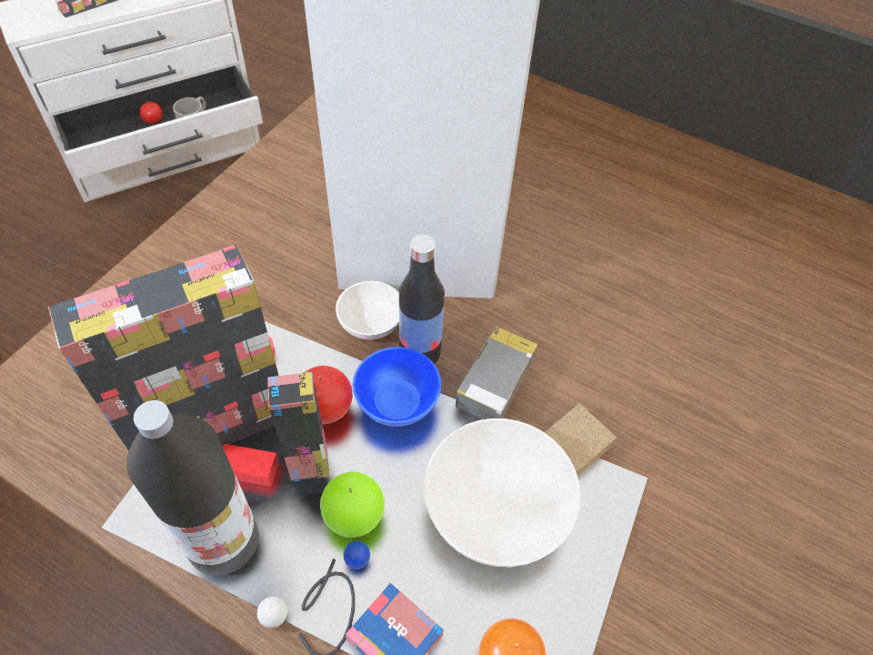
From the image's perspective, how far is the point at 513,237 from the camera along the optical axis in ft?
3.990

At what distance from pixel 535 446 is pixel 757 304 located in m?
0.460

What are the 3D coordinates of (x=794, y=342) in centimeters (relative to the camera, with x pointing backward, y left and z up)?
(-111.1, -53.5, -2.2)

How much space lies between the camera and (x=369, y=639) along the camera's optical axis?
2.688ft

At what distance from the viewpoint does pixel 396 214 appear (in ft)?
3.274

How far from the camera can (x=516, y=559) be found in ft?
2.868

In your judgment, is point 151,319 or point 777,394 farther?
point 777,394

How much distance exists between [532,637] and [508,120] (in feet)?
1.893

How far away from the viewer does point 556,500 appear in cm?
92.8

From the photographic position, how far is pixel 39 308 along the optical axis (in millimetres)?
2075

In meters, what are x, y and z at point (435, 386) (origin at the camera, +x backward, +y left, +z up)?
(-1.009, 0.002, -0.080)

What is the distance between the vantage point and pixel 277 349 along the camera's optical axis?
3.514ft

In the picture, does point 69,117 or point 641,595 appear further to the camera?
point 69,117

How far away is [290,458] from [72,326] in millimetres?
298

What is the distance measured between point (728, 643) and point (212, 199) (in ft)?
3.268

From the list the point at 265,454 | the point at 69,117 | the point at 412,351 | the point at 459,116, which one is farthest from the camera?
the point at 69,117

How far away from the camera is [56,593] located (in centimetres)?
163.0

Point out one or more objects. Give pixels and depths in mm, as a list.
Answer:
- bowl (368,309): 1116 mm
